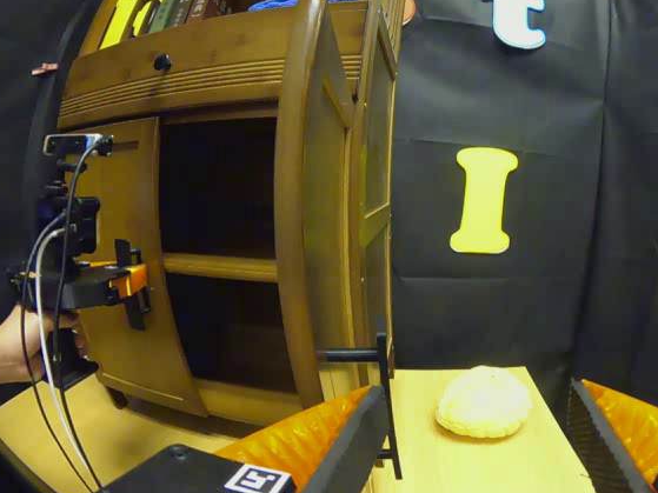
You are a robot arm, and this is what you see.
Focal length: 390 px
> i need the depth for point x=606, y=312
Around 824 millimetres
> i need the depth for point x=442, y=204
Around 960 millimetres
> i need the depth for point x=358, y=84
Around 404 millimetres
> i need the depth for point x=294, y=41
Around 141 millimetres
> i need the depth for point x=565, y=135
Around 848 millimetres
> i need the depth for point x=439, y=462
Around 537 millimetres
